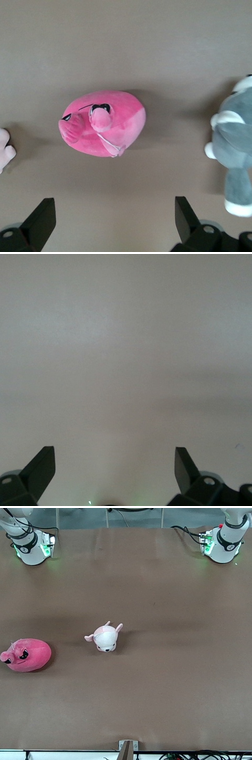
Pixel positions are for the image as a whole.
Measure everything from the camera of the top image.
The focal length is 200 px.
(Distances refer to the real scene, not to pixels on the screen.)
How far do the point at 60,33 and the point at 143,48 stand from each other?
209 mm

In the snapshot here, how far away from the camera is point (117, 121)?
1.210 ft

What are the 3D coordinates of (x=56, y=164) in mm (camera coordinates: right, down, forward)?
(-205, 111, 595)

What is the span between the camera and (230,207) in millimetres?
403

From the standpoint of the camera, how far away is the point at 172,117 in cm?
49.3

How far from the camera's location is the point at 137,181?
557mm

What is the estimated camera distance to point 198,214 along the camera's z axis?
544 millimetres

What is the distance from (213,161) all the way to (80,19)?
0.470 metres

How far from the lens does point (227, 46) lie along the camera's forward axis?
16.94 inches

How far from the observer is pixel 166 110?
19.36 inches

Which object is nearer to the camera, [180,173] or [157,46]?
[157,46]

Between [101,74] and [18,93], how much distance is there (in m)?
0.246

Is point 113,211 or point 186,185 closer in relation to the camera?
point 186,185

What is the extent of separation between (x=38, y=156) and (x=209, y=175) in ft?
1.573

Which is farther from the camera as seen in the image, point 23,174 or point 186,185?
point 23,174

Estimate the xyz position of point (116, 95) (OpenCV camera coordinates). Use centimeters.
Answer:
(-1.8, -6.2, 41.1)

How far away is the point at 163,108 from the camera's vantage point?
49.2cm

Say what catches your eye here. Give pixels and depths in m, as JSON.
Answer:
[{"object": "toy", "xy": [103, 129], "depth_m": 0.342}]
